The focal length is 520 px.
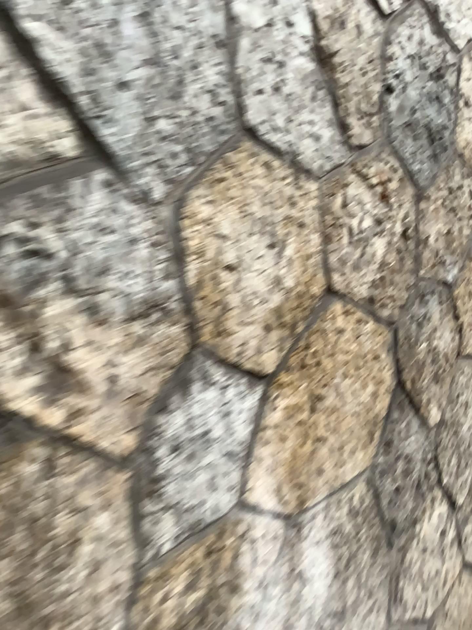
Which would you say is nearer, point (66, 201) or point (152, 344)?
point (66, 201)

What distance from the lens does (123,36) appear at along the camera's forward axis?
756 millimetres

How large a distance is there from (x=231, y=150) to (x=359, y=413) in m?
0.70

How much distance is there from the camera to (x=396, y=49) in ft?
4.09

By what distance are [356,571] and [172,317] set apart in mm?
869

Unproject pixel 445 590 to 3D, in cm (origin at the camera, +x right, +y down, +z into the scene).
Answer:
(67, 90, 166)

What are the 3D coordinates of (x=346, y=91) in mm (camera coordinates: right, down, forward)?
(241, -469, 1125)

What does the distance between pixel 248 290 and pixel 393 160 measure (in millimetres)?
575

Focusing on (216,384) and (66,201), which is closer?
(66,201)

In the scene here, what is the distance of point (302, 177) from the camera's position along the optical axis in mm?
1042

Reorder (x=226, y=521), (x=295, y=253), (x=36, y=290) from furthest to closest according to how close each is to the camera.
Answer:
(x=295, y=253), (x=226, y=521), (x=36, y=290)

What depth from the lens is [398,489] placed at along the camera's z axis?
4.60 ft

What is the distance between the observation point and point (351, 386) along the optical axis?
122 centimetres

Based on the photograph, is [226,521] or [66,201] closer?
[66,201]

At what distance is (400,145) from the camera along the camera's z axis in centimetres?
128

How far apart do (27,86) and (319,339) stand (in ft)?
2.39

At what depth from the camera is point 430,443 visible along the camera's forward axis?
4.91ft

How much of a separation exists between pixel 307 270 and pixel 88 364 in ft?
1.66

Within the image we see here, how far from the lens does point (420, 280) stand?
1386 millimetres

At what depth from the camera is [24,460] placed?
2.29 ft

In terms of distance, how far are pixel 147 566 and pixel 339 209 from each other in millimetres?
789

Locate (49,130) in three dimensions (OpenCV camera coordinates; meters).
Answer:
(-0.25, -0.24, 0.70)

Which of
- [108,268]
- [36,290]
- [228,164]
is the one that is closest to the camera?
[36,290]
